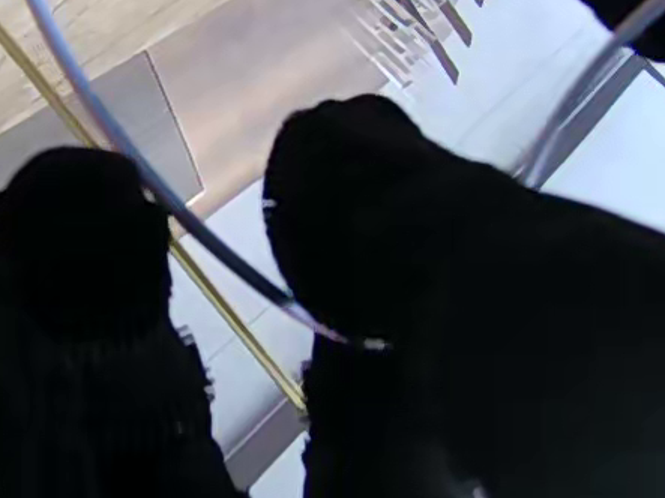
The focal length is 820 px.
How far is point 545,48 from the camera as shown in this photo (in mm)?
1025

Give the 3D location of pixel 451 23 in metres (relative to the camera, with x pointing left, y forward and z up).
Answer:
(-0.127, 0.940, 0.253)

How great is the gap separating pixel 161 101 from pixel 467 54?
1.320 ft

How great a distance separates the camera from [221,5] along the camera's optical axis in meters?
0.672

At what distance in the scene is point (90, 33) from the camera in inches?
19.57

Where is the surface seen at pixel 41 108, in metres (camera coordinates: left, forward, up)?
(0.203, 0.541, 0.098)

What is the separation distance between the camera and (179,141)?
65.5 cm

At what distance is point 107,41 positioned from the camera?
0.531 meters

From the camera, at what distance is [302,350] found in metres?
0.674

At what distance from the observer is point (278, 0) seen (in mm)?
766

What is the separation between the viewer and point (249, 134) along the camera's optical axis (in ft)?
2.298

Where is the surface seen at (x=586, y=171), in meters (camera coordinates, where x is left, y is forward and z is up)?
(-0.264, 0.956, 0.087)

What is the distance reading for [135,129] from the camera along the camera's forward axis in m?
0.628
